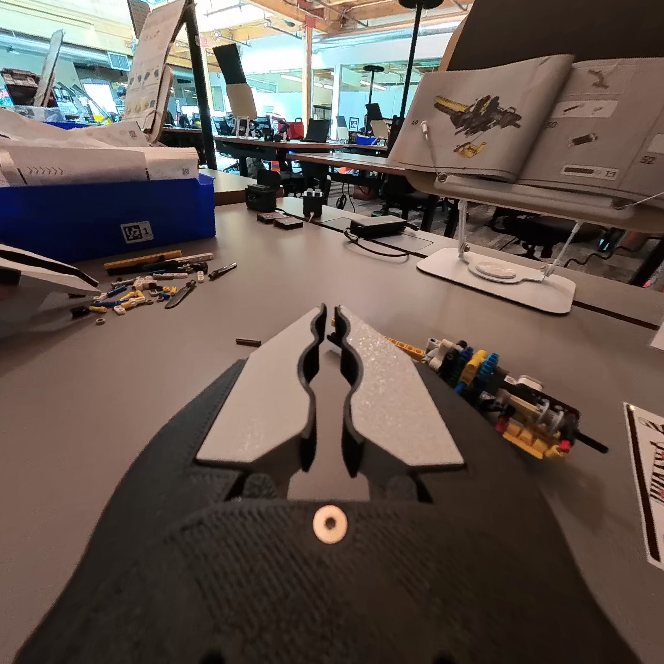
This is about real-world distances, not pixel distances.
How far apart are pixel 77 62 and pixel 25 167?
6835 millimetres

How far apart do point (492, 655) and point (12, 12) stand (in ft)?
23.869

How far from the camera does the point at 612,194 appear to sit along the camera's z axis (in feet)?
0.949

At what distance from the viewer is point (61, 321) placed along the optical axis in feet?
0.967

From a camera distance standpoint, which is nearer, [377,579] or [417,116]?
[377,579]

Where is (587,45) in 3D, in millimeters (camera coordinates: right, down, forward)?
(274, -307, 299)

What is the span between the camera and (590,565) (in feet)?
0.493

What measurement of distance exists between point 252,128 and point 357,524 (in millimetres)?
3394

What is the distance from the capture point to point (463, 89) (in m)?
0.358

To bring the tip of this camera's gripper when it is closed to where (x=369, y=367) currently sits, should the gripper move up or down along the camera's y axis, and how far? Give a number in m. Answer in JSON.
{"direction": "down", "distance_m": 0.026}

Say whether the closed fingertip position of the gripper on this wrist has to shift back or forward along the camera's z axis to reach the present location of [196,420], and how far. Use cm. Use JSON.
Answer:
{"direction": "back", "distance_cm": 7.9}

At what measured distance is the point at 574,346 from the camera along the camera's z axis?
0.319 m

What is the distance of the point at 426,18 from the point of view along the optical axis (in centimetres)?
492.3

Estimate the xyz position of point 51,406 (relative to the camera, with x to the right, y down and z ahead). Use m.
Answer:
(-0.211, 0.056, 0.209)

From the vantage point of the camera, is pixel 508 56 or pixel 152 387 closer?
pixel 152 387

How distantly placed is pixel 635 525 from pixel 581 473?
0.033 meters

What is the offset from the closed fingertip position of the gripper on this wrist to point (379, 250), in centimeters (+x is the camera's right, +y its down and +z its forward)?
(9.3, -14.4, 39.2)

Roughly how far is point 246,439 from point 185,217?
52.9 centimetres

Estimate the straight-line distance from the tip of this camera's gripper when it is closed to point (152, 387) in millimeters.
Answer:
179

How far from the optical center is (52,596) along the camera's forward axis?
0.128 metres

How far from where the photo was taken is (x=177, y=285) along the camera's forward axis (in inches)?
14.67

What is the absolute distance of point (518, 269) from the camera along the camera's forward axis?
490mm

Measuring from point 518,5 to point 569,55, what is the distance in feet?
0.353

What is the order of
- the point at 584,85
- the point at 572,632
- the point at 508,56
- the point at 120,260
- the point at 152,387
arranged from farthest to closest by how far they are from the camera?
the point at 120,260 → the point at 508,56 → the point at 584,85 → the point at 152,387 → the point at 572,632

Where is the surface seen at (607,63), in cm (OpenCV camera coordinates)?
(28.5, -27.7, 28.7)

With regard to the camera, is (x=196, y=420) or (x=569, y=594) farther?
(x=196, y=420)

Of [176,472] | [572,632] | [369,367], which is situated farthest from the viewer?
[369,367]
